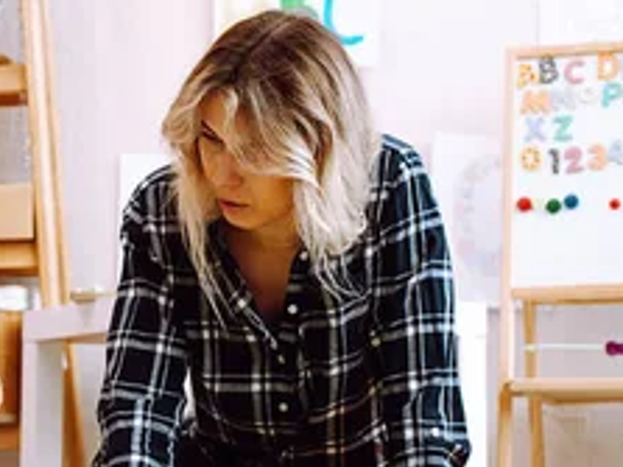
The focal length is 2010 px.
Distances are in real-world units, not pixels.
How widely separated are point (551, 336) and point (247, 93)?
5.38ft

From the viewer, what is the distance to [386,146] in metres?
2.01

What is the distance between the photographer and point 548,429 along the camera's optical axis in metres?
3.33

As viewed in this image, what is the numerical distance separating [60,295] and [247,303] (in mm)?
1303

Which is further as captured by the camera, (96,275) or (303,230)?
(96,275)

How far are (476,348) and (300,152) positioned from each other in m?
1.13

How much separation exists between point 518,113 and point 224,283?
1314 mm

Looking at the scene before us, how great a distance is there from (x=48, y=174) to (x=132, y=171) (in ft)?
0.80

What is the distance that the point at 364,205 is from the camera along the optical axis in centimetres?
194

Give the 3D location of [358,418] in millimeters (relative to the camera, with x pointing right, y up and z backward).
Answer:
(48, -187, -2053)

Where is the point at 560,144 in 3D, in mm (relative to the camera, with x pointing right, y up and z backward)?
(392, 141, -3195)

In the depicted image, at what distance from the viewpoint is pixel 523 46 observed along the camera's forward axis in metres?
3.32

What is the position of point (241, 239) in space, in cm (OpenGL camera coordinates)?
(-7, -1, -203)

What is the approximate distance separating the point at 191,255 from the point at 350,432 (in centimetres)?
25

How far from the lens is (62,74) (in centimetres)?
351

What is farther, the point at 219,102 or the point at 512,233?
the point at 512,233

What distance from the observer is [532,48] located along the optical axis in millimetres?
3205

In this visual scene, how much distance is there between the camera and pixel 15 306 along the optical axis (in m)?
3.18

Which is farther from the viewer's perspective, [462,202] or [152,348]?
[462,202]

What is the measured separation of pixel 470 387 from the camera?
115 inches

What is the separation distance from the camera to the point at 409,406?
6.34ft
